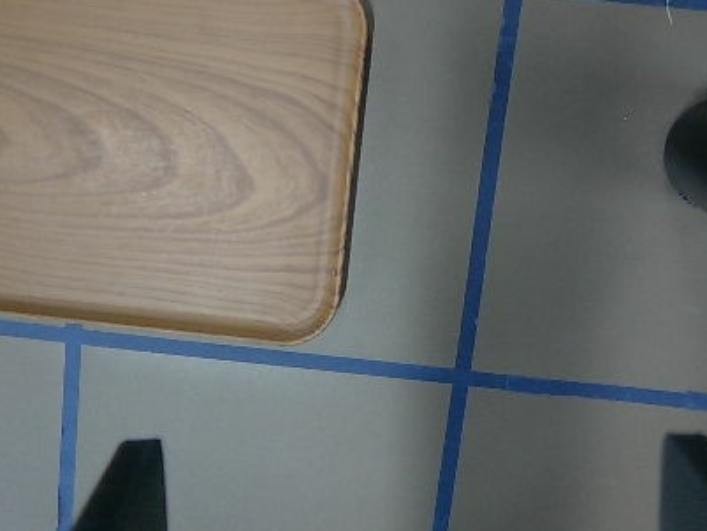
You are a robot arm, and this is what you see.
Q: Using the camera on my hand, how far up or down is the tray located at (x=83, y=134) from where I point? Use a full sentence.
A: The gripper-frame vertical offset from the gripper line to the tray located at (x=83, y=134) comes out to 4.1 centimeters up.
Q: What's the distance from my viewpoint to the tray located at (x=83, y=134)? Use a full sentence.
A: The camera's distance to the tray located at (x=83, y=134) comes out to 48.5 centimeters.
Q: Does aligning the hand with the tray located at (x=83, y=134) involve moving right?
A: nope
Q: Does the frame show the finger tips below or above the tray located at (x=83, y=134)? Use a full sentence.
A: The finger tips appear below the tray located at (x=83, y=134) in the frame.
